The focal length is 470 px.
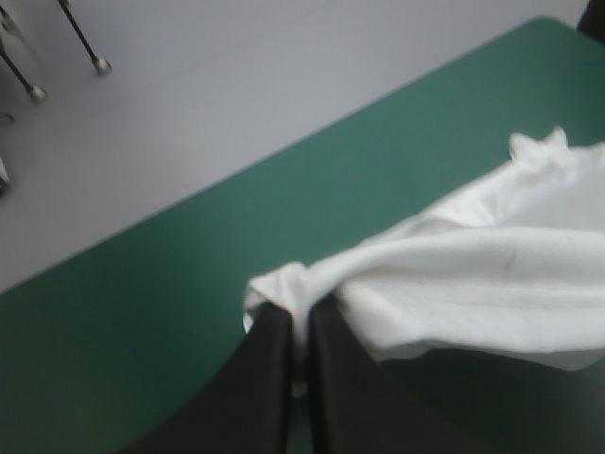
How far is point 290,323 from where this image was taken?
0.329 feet

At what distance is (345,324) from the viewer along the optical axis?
0.099 meters

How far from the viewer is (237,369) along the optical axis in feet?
0.267

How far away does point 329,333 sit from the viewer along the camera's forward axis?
93 mm

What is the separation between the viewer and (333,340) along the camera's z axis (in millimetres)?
91

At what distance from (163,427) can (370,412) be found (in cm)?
2.9

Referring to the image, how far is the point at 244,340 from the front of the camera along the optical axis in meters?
0.091

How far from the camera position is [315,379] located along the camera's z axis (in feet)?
0.305

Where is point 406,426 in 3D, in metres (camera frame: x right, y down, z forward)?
(0.015, 0.030, 0.064)

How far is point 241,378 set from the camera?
0.257 feet

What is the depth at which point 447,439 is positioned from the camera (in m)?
0.061

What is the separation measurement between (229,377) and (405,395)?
0.094 feet

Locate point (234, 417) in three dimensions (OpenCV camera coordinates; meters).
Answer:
(-0.009, 0.030, 0.067)

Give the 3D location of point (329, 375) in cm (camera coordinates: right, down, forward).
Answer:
(0.5, 2.9, 8.0)
